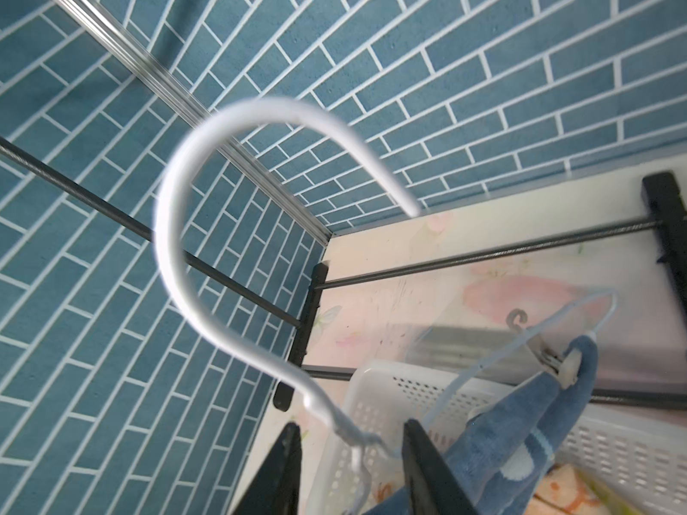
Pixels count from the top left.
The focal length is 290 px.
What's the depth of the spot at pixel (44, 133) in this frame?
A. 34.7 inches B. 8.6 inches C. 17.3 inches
C.

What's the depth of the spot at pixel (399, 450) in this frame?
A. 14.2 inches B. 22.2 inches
A.

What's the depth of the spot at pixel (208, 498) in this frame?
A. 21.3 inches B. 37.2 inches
A.

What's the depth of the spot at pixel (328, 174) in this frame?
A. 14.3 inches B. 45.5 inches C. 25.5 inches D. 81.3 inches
C.

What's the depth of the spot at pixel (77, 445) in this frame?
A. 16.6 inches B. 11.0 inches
A.

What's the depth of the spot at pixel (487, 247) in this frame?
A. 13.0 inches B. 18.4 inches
B.

